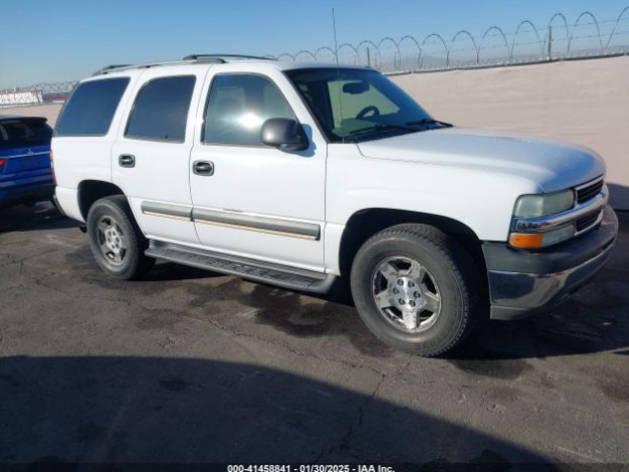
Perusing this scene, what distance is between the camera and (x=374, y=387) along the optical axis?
3.32 m

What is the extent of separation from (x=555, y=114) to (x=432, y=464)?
628cm

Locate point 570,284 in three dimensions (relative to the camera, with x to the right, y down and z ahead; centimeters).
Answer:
(150, 29, 320)

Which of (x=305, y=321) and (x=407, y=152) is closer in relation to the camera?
(x=407, y=152)

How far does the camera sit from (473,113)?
26.8ft

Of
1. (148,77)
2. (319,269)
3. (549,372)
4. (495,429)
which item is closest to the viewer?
(495,429)

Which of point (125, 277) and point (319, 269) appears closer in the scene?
point (319, 269)

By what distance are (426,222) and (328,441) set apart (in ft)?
5.00

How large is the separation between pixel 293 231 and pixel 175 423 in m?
1.56

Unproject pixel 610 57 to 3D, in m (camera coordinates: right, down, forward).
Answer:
(3.83, -2.31, 7.05)

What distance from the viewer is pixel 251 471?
104 inches

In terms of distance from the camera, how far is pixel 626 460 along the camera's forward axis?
2.59 metres

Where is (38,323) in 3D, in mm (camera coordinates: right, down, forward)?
(-2276, 725, 4505)

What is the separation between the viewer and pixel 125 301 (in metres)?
4.92

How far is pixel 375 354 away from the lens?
375 cm

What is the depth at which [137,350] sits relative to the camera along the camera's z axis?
3941mm

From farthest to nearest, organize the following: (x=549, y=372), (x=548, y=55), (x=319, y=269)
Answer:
(x=548, y=55) → (x=319, y=269) → (x=549, y=372)

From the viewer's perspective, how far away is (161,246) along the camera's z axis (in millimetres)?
5110

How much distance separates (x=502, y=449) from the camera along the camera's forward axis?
2.71 m

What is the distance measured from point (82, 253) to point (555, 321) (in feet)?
17.2

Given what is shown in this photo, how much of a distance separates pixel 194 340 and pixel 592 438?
265 cm

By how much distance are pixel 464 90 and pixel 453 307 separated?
5.64m

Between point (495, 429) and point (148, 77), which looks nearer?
point (495, 429)
